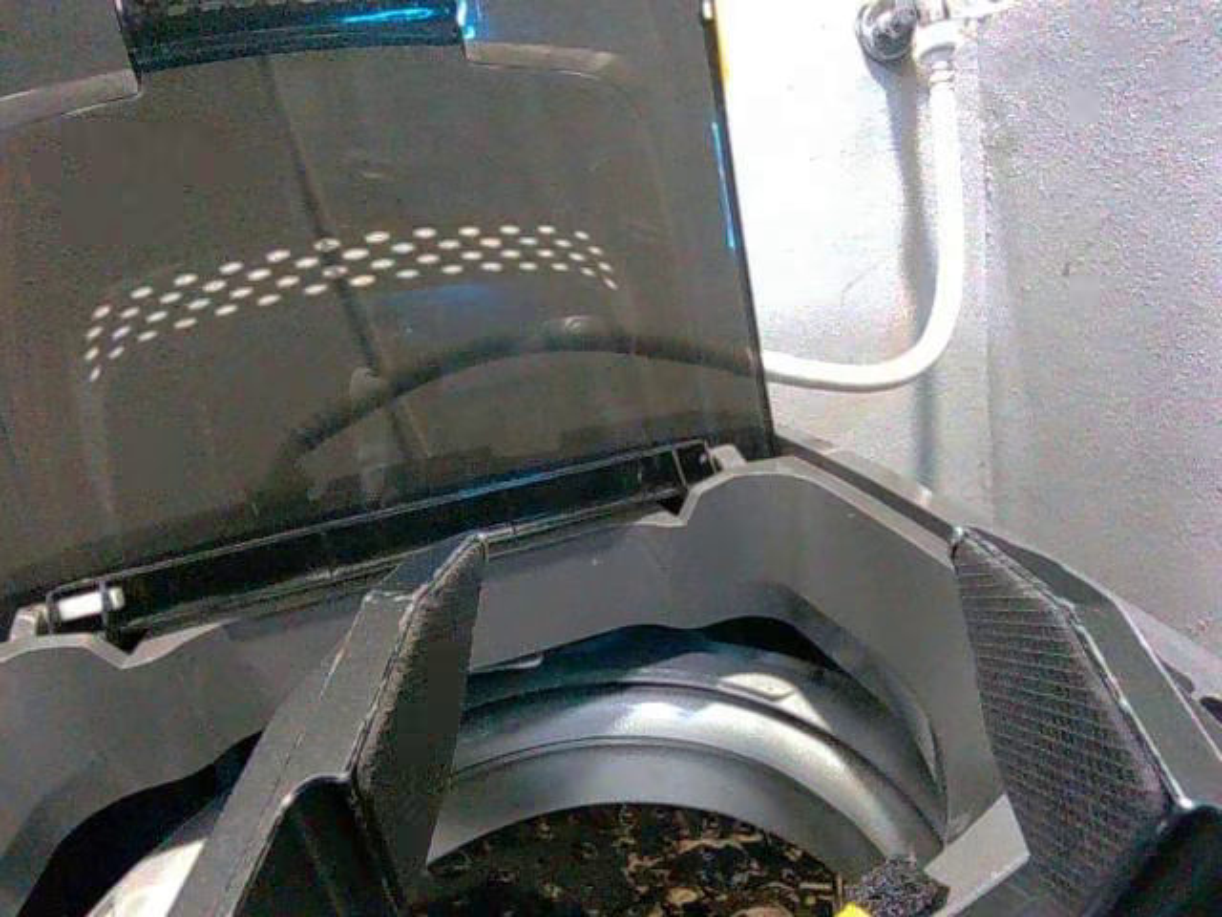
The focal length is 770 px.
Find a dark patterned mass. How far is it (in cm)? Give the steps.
Pixel: (728, 874)
Edge pixels: (442, 860), (818, 860)
Span in the image = 818 - 442 = 376 px
Physical span ≈ 24.3 cm
Distance = focal length * physical span / span in the image = 770 * 24.3 / 376 = 49.8 cm
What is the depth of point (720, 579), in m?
0.435
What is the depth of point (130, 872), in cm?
38.4
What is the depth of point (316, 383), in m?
0.403
